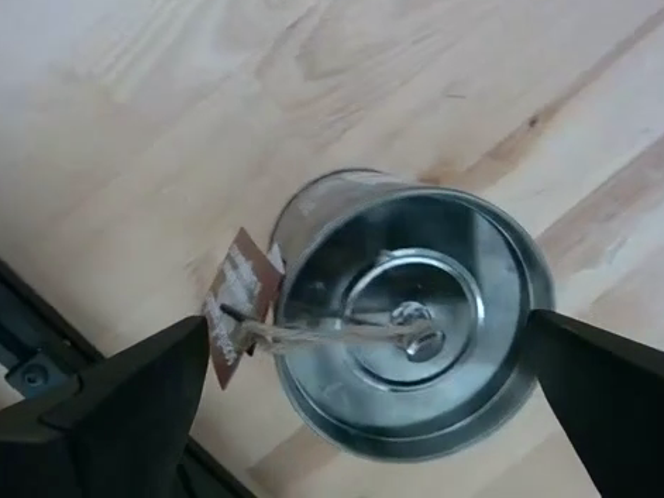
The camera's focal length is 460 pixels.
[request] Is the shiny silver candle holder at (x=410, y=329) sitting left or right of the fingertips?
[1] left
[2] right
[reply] [2]
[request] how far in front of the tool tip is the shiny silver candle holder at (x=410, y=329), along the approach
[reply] 6 millimetres
